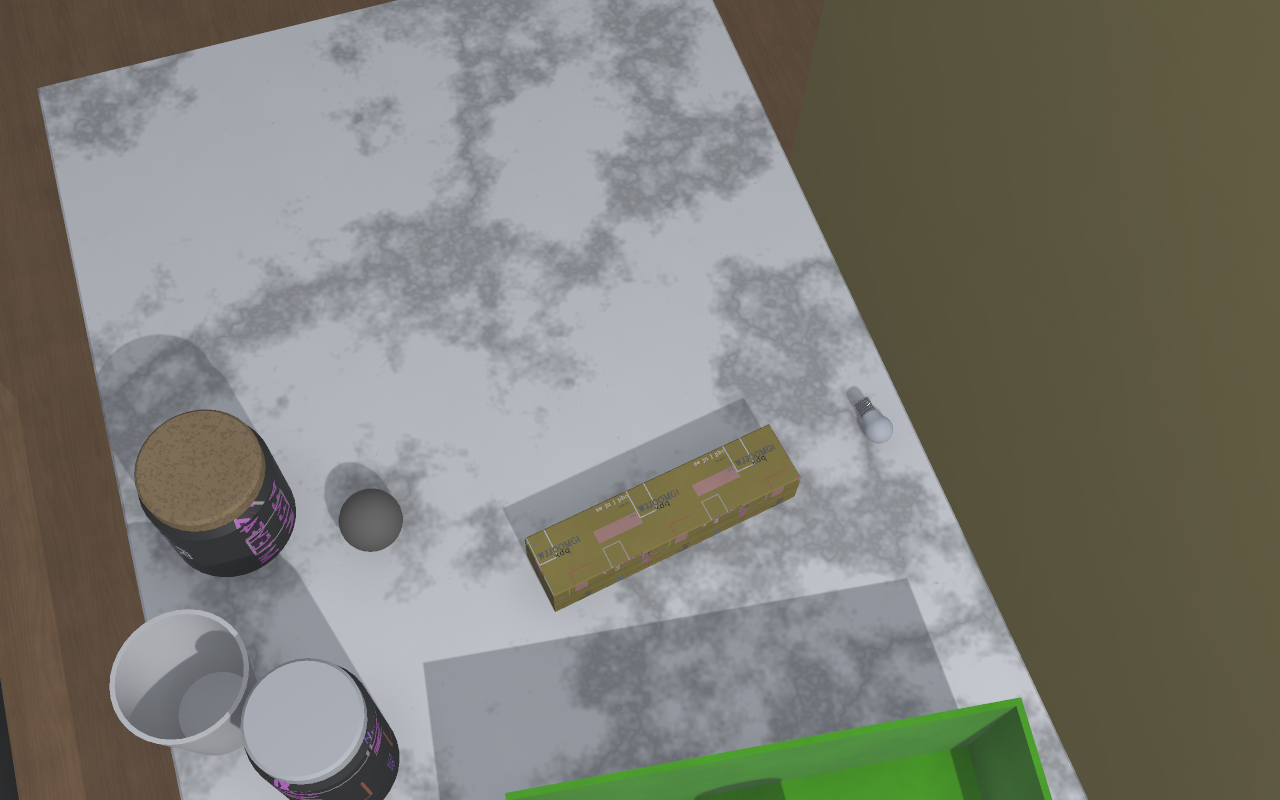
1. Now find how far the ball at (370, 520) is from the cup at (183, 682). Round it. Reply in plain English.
Going straight from the cup at (183, 682) to the ball at (370, 520) covers 6 inches.
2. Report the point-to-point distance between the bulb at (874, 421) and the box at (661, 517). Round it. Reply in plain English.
Taking depth into account, the bulb at (874, 421) and the box at (661, 517) are 7 inches apart.
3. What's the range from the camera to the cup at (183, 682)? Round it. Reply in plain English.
The z-distance from the camera to the cup at (183, 682) is 35 inches.
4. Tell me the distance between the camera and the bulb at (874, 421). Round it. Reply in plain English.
The image puts the bulb at (874, 421) at a depth of 38 inches.
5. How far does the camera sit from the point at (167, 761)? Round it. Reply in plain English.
Along the camera's viewing axis, the point at (167, 761) is 59 inches out.
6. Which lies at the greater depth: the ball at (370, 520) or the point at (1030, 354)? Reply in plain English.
Between the point at (1030, 354) and the ball at (370, 520), the one that lies farther from the camera is the point at (1030, 354).
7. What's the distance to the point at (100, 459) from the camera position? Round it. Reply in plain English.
The image puts the point at (100, 459) at a depth of 65 inches.
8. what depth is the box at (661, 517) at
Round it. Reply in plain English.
The distance between the lens and the box at (661, 517) is 36 inches.
